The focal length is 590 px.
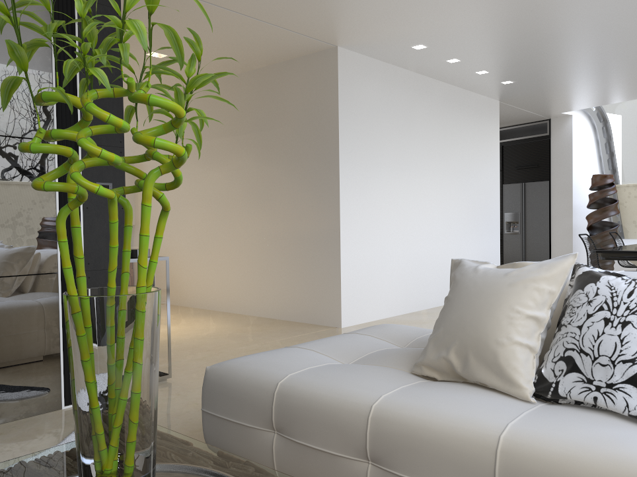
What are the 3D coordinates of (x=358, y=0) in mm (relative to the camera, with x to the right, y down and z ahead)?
(326, -1942, 4803)

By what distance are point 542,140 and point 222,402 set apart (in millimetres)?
9603

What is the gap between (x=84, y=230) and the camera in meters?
3.56

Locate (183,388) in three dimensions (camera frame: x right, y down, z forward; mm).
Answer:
(-900, 999, 3887)

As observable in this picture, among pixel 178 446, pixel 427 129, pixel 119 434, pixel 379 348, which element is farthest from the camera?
pixel 427 129

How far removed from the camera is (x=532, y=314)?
2.05 metres

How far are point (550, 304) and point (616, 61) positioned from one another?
584cm

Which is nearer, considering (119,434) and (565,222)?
(119,434)

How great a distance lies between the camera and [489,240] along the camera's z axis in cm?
866

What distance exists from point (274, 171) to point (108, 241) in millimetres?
3194

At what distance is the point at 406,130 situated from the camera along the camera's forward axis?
6.98 m

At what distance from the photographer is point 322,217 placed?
20.4ft

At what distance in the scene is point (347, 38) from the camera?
5.77m

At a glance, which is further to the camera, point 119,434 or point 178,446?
point 178,446

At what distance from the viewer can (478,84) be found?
25.6 feet

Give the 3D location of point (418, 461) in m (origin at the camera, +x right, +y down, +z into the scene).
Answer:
(0.31, 0.70, 1.84)

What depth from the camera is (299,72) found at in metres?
6.37

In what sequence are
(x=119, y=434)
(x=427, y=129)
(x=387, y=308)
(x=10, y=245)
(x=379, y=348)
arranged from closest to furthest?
1. (x=119, y=434)
2. (x=379, y=348)
3. (x=10, y=245)
4. (x=387, y=308)
5. (x=427, y=129)

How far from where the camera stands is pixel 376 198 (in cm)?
652

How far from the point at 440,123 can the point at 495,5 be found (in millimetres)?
2644

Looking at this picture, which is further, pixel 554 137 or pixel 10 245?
pixel 554 137

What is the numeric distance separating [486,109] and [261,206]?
3.86 m

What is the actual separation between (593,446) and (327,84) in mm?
5070
